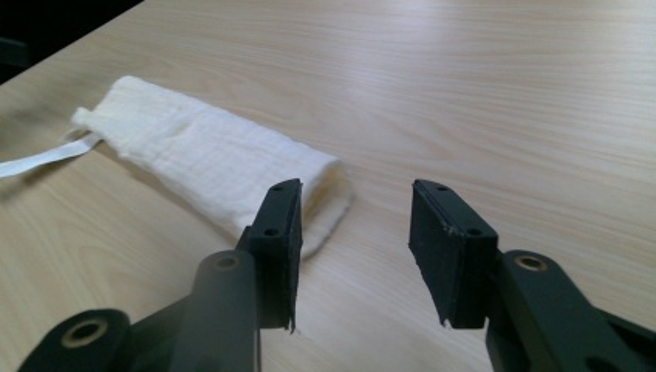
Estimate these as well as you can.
What is the distance between the camera and the tag strip located at (44, 158)?
1. 563 mm
2. 84 mm
3. 299 mm
4. 158 mm
3
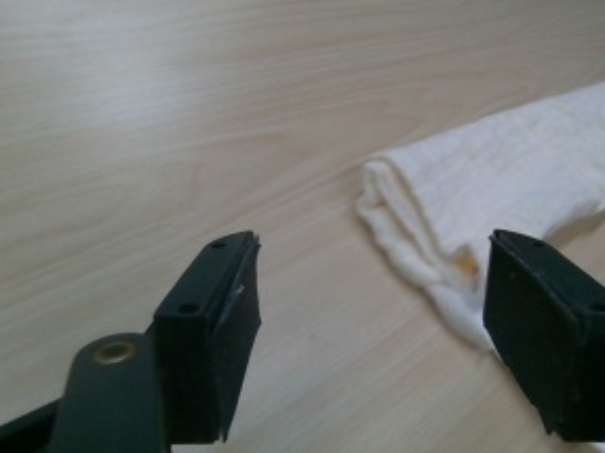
What is the distance between the camera and the cloth roll located at (534, 163)?
1. 244 mm
2. 466 mm
1
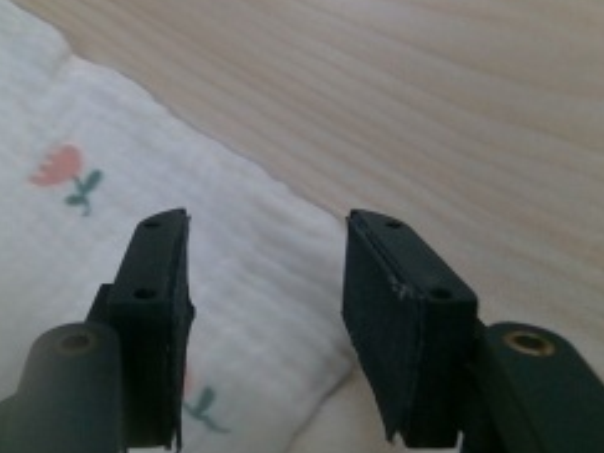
What is the distance between the camera and the surface at (406, 18)?
1. 192 mm
2. 51 mm
3. 123 mm
4. 79 mm
1
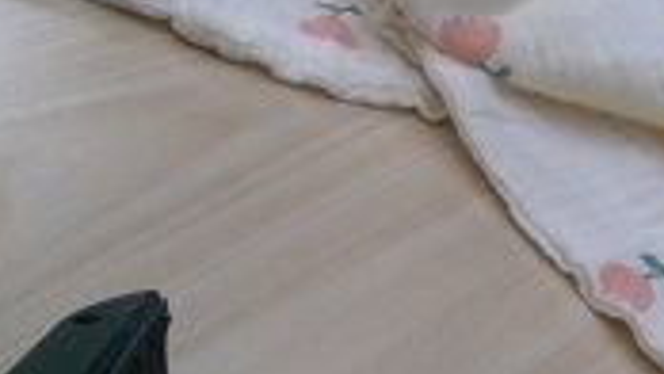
What is the distance between the camera and the surface at (120, 47)?
1. 226 mm
2. 103 mm
1
